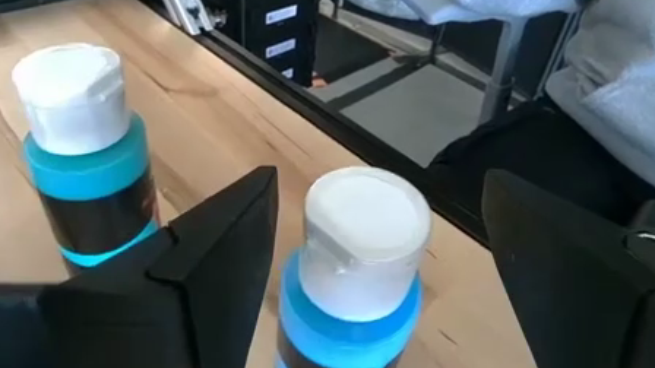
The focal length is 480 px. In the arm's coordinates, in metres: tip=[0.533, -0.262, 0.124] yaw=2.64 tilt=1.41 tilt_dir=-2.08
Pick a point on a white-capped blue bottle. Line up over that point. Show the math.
White-capped blue bottle: at (351, 266)
Going straight down, the gripper lands at: (386, 198)
Gap right in the image ~ -0.009 m
Gap up in the image ~ -0.020 m
Image right, in the arm's axes = (cos(yaw), sin(yaw)) = (cos(2.64), sin(2.64)) = (-0.877, 0.481)
Image up, in the arm's axes = (-sin(yaw), cos(yaw)) = (-0.481, -0.877)
Move = gap right * image right + gap up * image up = -0.009 * (-0.877, 0.481) + (-0.020) * (-0.481, -0.877) = (0.018, 0.013) m
Goal = tip + move = (0.533, -0.262) + (0.018, 0.013) = (0.551, -0.249) m
Distance to move = sqrt(0.018**2 + 0.013**2) = 0.022 m
Lined up before moving (within 0.02 m)? 0.022 >= 0.02, so no
